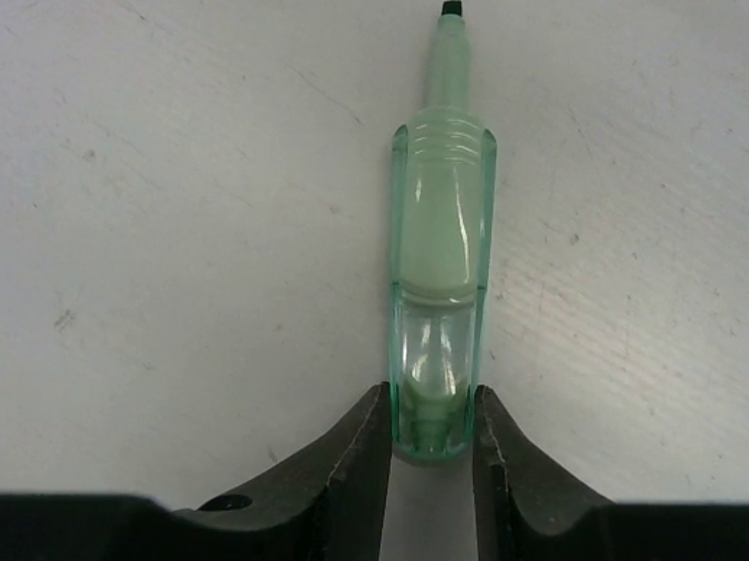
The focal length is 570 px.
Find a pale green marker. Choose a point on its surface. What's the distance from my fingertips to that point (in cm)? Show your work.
Where the fingertips would meet: at (433, 403), depth ≈ 14.9 cm
Pale green marker: at (446, 149), depth ≈ 13.9 cm
Forward = object depth − fingertip depth = 13.9 − 14.9 = -1.0 cm
Right of the fingertips ≈ 0.4 cm
Down from the fingertips ≈ -6.3 cm
Straight-line distance = √(forward² + right² + down²) = √((-1.0)² + 0.4² + (-6.3)²) = 6.4 cm
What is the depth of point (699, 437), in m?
0.152
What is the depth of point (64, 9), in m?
0.150
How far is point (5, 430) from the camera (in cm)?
14.9
